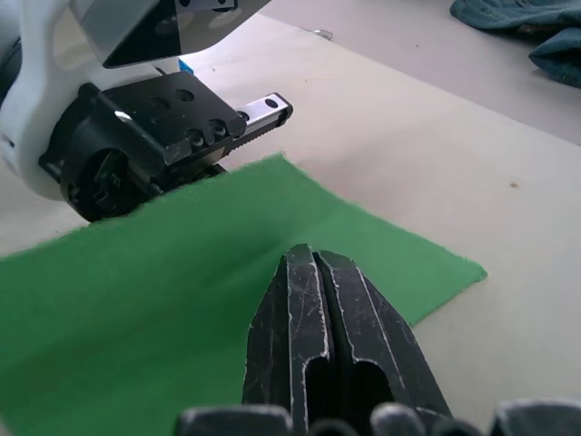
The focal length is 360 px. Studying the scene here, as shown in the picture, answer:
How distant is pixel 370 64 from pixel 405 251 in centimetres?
21.8

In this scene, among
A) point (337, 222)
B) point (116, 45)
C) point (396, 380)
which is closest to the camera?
point (396, 380)

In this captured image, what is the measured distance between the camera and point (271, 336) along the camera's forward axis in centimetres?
6.2

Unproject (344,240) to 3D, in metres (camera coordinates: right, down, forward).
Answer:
(0.020, 0.009, 0.131)

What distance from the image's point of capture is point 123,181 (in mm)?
118

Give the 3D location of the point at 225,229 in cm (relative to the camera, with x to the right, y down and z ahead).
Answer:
(-2.0, 0.4, 11.1)

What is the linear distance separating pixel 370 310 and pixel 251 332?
2.3 cm

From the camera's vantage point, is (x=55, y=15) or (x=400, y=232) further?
(x=400, y=232)

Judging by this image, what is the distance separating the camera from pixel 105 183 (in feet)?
0.383

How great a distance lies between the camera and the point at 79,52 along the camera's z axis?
101 mm

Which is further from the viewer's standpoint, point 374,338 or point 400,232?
point 400,232

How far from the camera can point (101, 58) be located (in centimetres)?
9.3

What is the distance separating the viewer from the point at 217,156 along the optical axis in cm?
12.1

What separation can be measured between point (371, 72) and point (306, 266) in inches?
9.94

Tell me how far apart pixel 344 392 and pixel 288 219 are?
0.072 m

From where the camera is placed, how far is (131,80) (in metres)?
0.115

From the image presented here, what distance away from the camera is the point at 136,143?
10.3 centimetres

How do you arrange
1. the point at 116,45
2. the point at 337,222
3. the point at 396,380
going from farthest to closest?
the point at 337,222, the point at 116,45, the point at 396,380

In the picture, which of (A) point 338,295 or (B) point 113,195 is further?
(B) point 113,195

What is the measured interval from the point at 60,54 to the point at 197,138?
0.043 metres

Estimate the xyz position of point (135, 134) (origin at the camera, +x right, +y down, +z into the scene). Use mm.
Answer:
(-45, -23, 103)

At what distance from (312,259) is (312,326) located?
23mm

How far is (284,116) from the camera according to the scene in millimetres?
133
